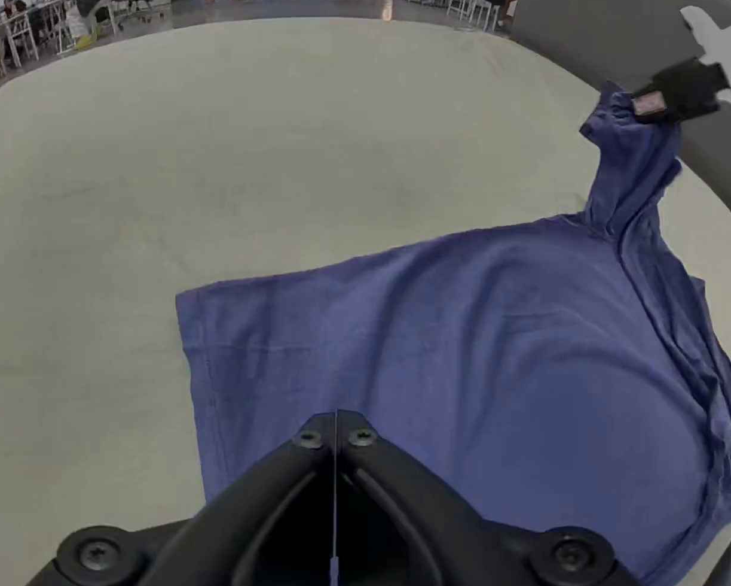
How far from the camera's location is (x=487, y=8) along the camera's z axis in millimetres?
3909

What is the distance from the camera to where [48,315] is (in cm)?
20.0

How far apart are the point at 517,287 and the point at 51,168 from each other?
57.5 cm

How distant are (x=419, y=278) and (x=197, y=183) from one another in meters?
0.241

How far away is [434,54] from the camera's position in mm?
688

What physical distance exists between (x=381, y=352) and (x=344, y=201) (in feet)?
0.520

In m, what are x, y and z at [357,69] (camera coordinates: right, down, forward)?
(-0.007, -0.415, 0.546)

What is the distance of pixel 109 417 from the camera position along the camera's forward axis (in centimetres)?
17.3

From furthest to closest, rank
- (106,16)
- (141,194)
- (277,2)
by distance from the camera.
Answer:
(277,2)
(106,16)
(141,194)

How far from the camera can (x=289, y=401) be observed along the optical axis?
204mm

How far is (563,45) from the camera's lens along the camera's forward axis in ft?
2.722

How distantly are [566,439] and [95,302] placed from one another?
0.376m

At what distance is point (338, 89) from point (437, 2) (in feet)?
21.504

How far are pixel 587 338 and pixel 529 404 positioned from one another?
8.3 centimetres

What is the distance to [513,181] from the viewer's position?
387 mm

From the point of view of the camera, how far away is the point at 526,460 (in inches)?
7.88

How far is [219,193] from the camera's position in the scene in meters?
0.304

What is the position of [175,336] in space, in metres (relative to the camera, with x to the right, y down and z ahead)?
(-0.134, 0.033, 0.216)

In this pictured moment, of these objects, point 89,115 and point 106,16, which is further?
point 106,16

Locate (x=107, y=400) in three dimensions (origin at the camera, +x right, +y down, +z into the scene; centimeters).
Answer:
(-17.1, 7.7, 17.9)

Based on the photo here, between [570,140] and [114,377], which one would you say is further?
[570,140]

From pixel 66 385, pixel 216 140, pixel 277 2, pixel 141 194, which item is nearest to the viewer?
pixel 66 385
